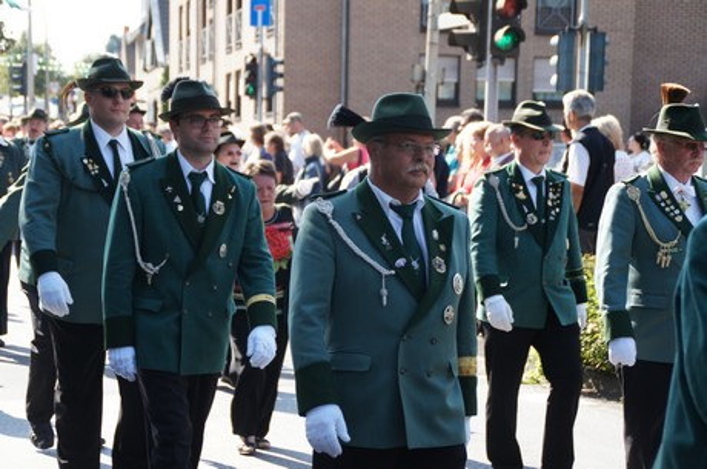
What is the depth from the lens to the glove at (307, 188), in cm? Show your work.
Edges: (295, 182), (318, 182)
Real size across the view ≈ 15.0 cm
Size in the image = 318 − 295 = 23 px
Focal length ≈ 1760 px
Depth = focal length × real size ÷ size in the image = 1760 × 15.0 ÷ 23 = 1147.8 cm
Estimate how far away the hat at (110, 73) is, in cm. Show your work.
Edges: (76, 82), (143, 81)
Real size across the view ≈ 26.3 cm
Size in the image = √((143 − 76)² + (82 − 81)²) = 67 px
Depth = focal length × real size ÷ size in the image = 1760 × 26.3 ÷ 67 = 690.9 cm
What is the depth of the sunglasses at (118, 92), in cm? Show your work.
Edges: (98, 91), (134, 93)
Real size across the view ≈ 14.6 cm
Size in the image = √((134 − 98)² + (93 − 91)²) = 36 px
Depth = focal length × real size ÷ size in the image = 1760 × 14.6 ÷ 36 = 713.8 cm
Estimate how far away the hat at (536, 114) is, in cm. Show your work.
Edges: (502, 121), (562, 131)
Real size across the view ≈ 27.1 cm
Size in the image = √((562 − 502)² + (131 − 121)²) = 61 px
Depth = focal length × real size ÷ size in the image = 1760 × 27.1 ÷ 61 = 781.9 cm
